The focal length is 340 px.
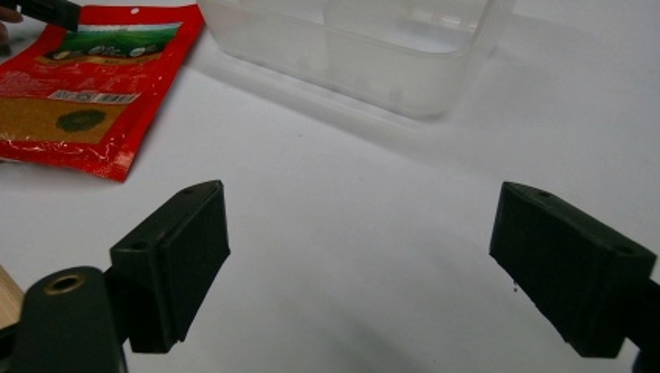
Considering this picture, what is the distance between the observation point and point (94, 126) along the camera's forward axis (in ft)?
0.721

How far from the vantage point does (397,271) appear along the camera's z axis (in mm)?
158

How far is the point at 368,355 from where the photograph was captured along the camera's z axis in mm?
137

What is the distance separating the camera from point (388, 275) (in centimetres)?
15.7

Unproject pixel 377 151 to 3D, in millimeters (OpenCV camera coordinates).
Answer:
(30, -22, 206)

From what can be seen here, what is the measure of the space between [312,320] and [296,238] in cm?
4.2

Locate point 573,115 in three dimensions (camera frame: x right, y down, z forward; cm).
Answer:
(15.6, -4.6, 21.4)

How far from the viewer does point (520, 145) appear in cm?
20.1

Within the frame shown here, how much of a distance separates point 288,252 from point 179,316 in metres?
0.098

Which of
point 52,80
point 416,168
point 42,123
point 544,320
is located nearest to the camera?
point 544,320

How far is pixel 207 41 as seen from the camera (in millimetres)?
309

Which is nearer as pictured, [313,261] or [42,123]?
[313,261]

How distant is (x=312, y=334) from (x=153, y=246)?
0.097m

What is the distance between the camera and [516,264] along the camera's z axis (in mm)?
90

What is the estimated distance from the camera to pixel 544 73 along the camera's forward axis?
242 mm

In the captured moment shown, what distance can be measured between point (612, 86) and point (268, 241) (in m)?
0.251

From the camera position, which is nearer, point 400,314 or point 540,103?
point 400,314
